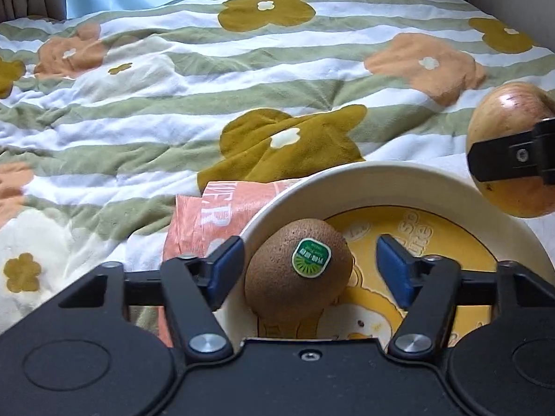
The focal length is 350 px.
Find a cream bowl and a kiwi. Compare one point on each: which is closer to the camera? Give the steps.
Cream bowl: at (411, 176), depth ~ 23.1 cm
Kiwi: at (297, 271), depth ~ 17.0 cm
Compare the depths: 17.0 < 23.1
Answer: kiwi
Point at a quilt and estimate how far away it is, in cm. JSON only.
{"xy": [187, 83], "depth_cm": 68.8}
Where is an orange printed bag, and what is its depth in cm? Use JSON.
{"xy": [210, 213], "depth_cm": 23.6}
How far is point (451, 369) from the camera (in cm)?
5.2
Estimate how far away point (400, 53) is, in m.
0.768
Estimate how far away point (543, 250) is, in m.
0.171
